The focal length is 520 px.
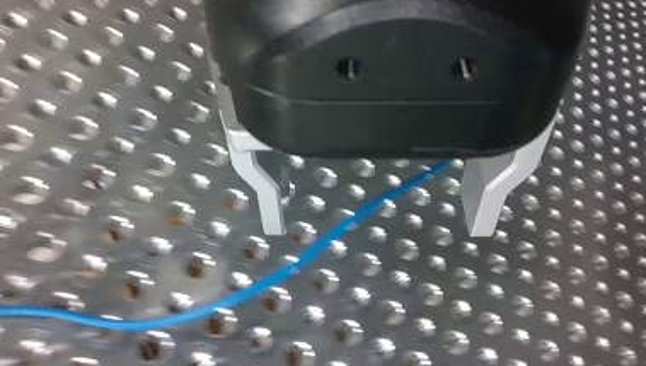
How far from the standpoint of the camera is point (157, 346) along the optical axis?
0.509 feet

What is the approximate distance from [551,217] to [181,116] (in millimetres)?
178

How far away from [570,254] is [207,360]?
17.5 cm

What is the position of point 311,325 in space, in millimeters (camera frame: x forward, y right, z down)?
(176, -4, 49)

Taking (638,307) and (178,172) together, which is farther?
(638,307)

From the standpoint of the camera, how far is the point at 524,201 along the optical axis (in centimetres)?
24.8

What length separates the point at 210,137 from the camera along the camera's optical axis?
0.200 m

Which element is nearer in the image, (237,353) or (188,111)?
(237,353)

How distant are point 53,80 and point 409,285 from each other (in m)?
0.150

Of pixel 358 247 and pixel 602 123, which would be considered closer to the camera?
pixel 358 247

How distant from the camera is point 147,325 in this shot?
15.7cm

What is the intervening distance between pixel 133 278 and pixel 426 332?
0.105 metres

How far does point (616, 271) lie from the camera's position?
9.79 inches

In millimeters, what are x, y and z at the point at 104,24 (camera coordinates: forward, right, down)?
(208, -85, -62)

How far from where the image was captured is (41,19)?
7.80 inches

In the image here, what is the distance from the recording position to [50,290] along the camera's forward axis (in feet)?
0.500

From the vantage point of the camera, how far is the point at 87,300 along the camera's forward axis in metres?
0.155
